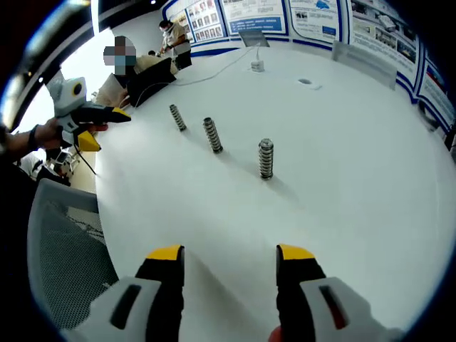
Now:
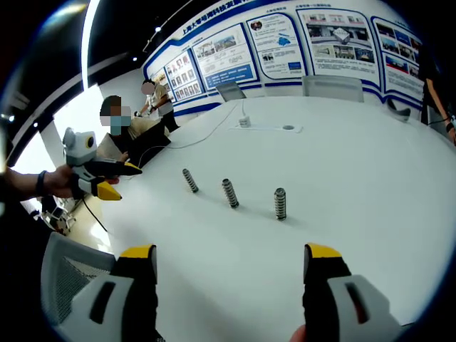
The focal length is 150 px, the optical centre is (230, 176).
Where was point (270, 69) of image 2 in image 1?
[301, 27]
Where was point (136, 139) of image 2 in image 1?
[139, 74]
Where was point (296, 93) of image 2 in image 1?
[324, 55]
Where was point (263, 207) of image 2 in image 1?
[249, 159]
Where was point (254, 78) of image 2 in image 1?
[283, 31]
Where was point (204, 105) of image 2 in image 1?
[223, 49]
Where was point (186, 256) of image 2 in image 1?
[154, 200]
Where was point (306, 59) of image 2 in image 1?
[343, 29]
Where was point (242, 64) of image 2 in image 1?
[272, 15]
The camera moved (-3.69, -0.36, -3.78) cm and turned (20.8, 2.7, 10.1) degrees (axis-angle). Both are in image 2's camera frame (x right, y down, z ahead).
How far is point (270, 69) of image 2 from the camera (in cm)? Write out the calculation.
In image 1: (301, 27)
Lens distortion: too large to triangulate
Depth by eye ≈ 169.3 cm
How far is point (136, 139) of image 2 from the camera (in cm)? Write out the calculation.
In image 1: (139, 74)
Lens distortion: too large to triangulate
Depth by eye ≈ 48.8 cm
